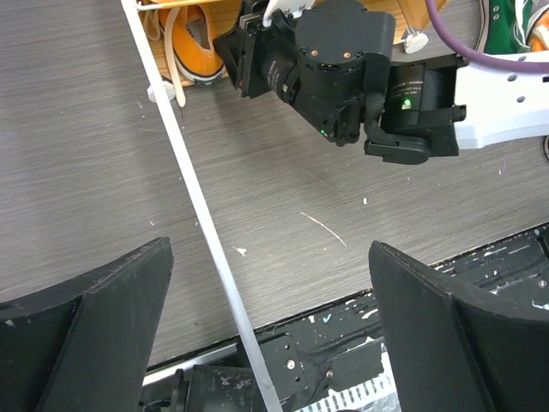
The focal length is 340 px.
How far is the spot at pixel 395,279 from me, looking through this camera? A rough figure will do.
0.12 meters

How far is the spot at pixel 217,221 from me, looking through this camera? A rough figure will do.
0.45 meters

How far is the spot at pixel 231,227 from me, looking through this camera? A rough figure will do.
0.45 meters

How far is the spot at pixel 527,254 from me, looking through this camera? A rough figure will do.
0.50 meters

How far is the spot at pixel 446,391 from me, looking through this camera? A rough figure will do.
0.08 meters

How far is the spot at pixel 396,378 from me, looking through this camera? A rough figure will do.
0.12 meters

